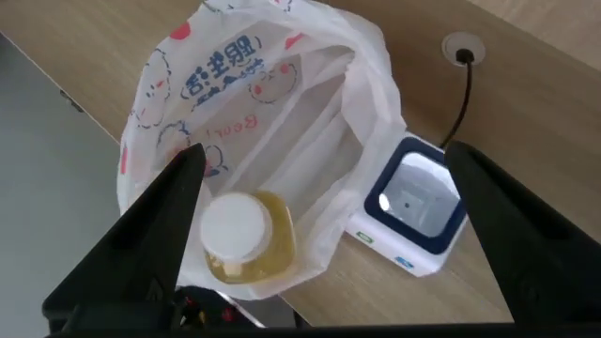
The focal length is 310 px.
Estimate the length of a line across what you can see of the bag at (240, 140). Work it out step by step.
True span ~ 22.8 cm
Edge pixels: (133, 107), (373, 182)
Span in pixels = sqrt((373 - 133)**2 + (182 - 107)**2) = 251 px
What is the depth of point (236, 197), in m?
0.171
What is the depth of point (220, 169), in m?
0.350
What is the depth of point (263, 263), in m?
0.180
